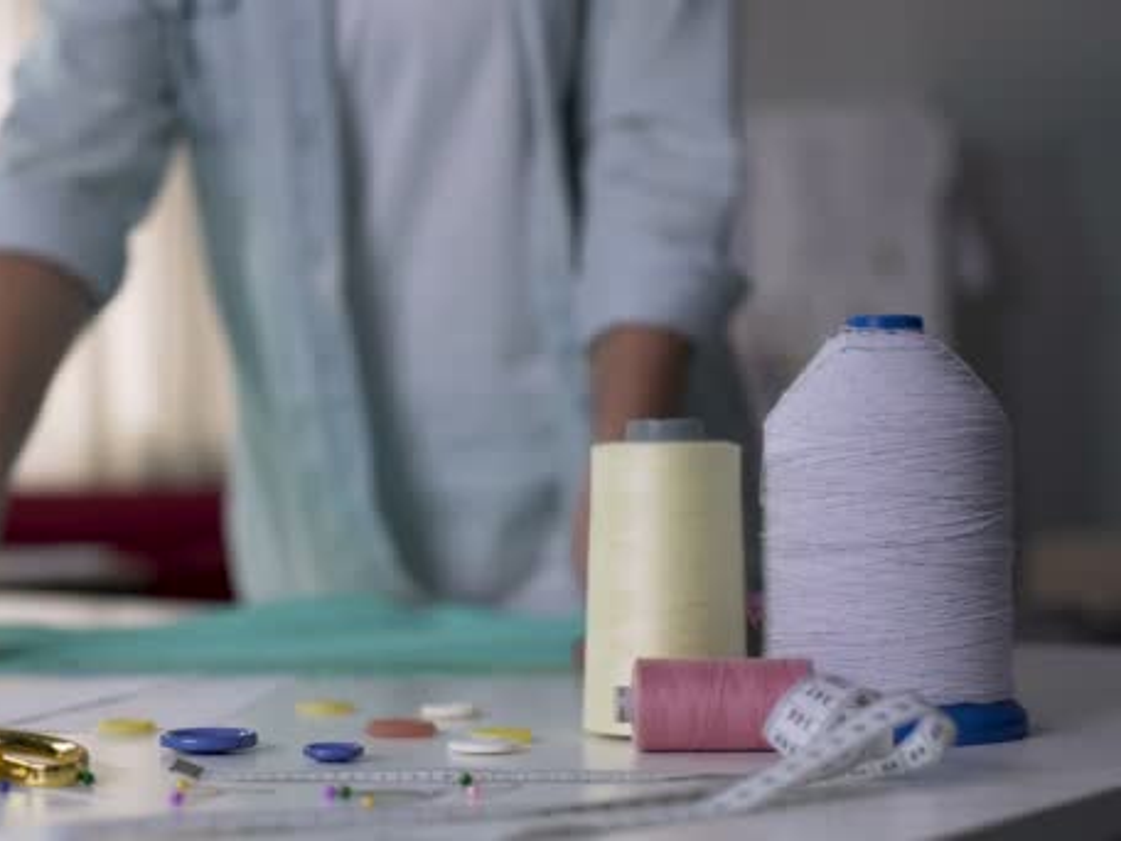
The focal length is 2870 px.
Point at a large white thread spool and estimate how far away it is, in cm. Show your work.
Location: (896, 522)
Endpoints: (856, 320), (964, 743)
Size in pixels = √((964 - 856)² + (743 - 320)²) = 437 px
Real size ≈ 18.5 cm
Depth = focal length × real size / size in pixels = 2870 × 18.5 / 437 = 121.5 cm
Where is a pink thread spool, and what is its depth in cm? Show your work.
Location: (704, 702)
Endpoints: (618, 714), (807, 675)
Size in pixels = √((807 - 618)² + (714 - 675)²) = 193 px
Real size ≈ 8.2 cm
Depth = focal length × real size / size in pixels = 2870 × 8.2 / 193 = 121.9 cm
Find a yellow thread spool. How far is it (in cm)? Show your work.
Location: (662, 556)
Endpoints: (628, 734), (687, 419)
Size in pixels = √((687 - 628)² + (734 - 419)²) = 320 px
Real size ≈ 14.2 cm
Depth = focal length × real size / size in pixels = 2870 × 14.2 / 320 = 127.4 cm
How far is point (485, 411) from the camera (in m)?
1.892
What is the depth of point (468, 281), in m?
1.880
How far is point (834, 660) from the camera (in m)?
1.228
